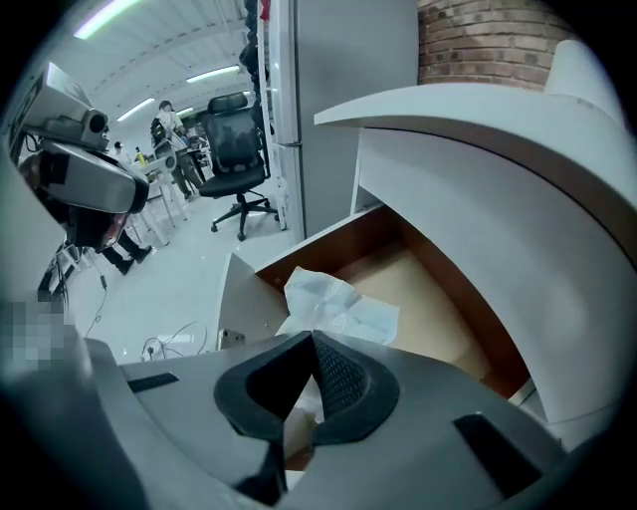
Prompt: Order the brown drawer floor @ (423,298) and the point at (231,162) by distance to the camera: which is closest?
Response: The brown drawer floor @ (423,298)

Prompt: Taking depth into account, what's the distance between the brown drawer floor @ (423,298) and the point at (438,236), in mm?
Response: Approx. 147 mm

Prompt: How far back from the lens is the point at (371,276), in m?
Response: Approx. 0.259 m

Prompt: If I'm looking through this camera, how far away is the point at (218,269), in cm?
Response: Approx. 94.6 cm

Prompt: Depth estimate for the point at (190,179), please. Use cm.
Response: Approx. 196.7 cm

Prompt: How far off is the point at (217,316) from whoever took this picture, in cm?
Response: Approx. 14.6 cm

